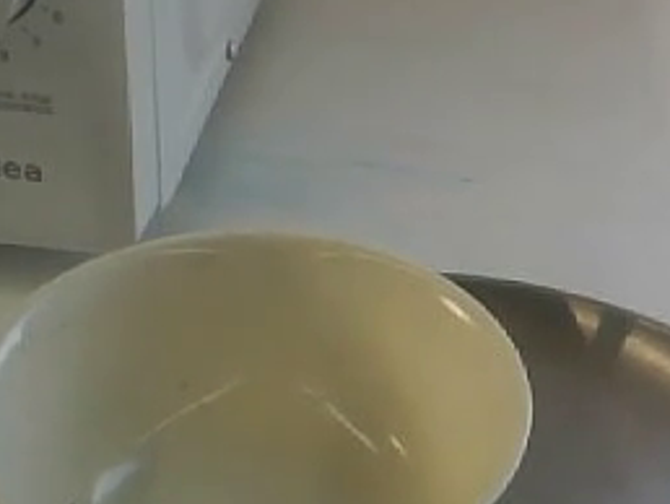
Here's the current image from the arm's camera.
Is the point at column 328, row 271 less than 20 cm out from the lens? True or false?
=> false
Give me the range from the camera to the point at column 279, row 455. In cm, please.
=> about 35.0 cm
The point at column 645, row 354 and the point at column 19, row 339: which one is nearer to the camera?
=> the point at column 19, row 339
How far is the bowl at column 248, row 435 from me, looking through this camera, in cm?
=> about 35.4 cm
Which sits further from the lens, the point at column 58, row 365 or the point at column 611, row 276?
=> the point at column 611, row 276
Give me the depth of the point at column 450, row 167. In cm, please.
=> about 49.8 cm
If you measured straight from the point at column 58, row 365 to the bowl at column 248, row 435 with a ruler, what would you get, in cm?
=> about 5.6 cm
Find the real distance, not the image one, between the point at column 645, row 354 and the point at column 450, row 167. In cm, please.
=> about 14.2 cm
